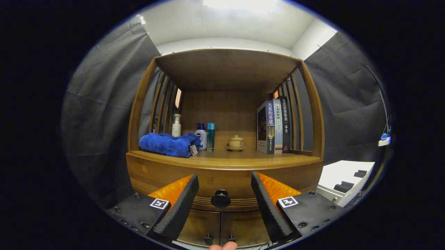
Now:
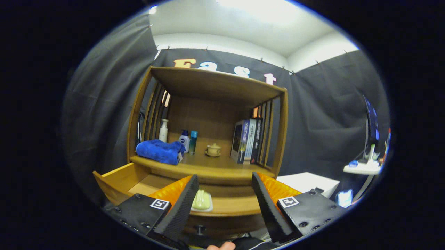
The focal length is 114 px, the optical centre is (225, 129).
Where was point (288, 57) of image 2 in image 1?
[292, 48]
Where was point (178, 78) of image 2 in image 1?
[185, 63]
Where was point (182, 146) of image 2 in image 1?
[196, 138]
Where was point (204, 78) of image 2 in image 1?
[212, 58]
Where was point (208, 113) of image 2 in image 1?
[225, 103]
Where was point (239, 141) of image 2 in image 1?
[265, 126]
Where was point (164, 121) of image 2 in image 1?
[177, 115]
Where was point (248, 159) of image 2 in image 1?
[279, 147]
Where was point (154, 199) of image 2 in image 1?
on the gripper
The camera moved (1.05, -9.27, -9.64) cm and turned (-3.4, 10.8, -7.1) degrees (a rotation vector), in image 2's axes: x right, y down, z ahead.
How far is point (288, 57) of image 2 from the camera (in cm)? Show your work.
Match in image 1: (292, 48)
Lens distortion: too large to triangulate
Estimated depth ≈ 165.9 cm
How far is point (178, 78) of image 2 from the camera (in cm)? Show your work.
Match in image 1: (185, 63)
Lens distortion: too large to triangulate
Estimated depth ≈ 41.5 cm
